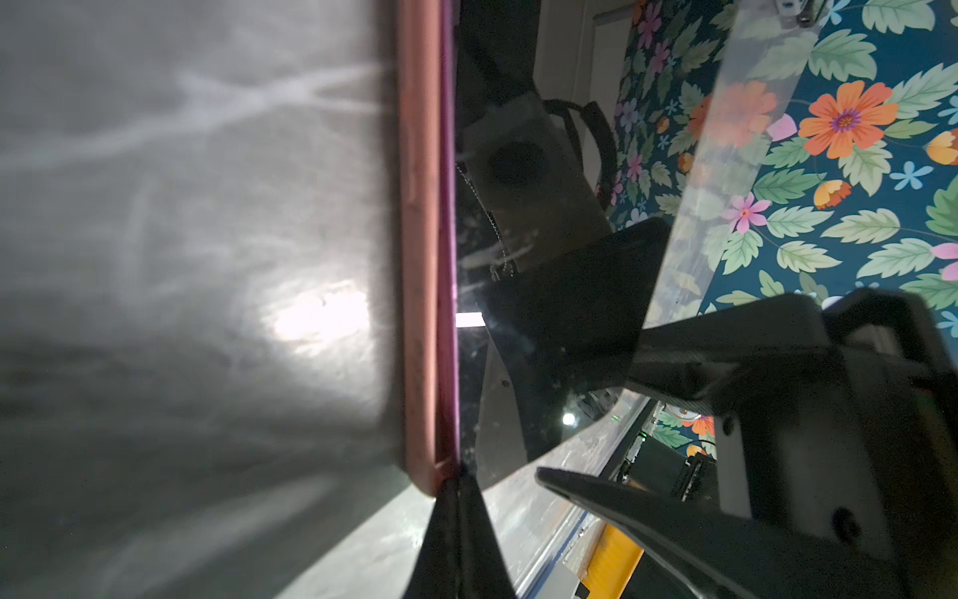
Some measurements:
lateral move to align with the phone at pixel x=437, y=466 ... Left by 0.5 cm.
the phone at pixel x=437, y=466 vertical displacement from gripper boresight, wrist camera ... Up by 1.3 cm.
